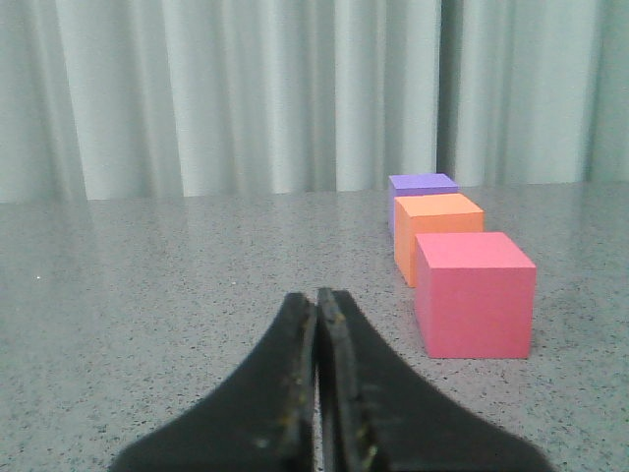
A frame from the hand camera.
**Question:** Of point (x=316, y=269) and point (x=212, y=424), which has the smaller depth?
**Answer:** Point (x=212, y=424)

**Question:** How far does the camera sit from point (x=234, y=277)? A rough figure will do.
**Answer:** 43 centimetres

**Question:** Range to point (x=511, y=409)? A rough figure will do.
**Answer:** 25 centimetres

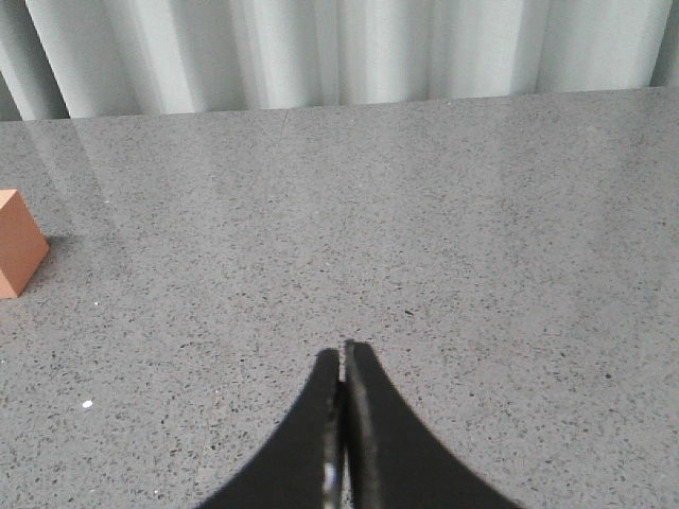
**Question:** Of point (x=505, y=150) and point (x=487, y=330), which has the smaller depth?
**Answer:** Point (x=487, y=330)

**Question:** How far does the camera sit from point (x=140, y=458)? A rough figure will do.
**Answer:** 29 centimetres

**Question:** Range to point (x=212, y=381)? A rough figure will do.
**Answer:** 33 centimetres

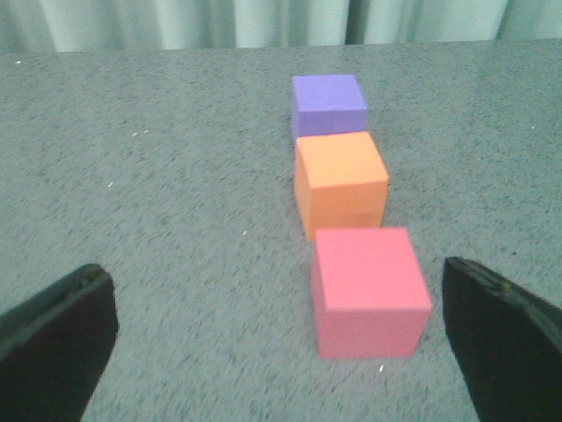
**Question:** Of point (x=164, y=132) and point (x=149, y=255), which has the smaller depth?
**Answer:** Point (x=149, y=255)

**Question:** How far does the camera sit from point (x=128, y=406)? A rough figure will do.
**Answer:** 28 centimetres

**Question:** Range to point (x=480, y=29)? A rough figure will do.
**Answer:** 61 centimetres

